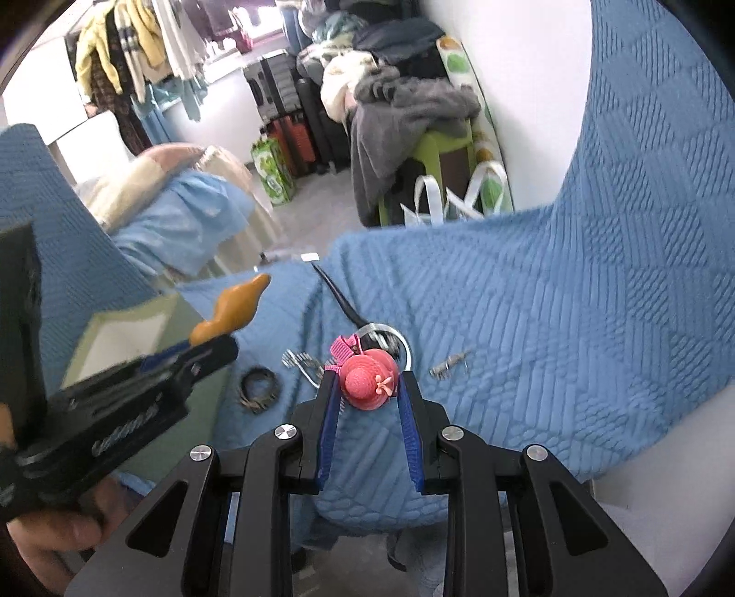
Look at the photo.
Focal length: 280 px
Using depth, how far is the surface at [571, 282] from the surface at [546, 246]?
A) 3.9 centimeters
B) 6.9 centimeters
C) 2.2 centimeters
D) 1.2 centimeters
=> B
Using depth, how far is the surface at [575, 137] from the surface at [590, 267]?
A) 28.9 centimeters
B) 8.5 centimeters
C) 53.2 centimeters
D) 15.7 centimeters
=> A
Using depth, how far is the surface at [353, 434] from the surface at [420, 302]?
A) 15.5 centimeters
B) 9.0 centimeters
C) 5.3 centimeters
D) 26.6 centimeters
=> A
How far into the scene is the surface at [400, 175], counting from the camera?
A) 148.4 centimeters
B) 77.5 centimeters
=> B
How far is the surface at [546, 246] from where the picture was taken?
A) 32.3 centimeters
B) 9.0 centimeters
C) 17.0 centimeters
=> A
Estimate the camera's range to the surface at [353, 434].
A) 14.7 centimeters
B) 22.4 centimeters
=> B
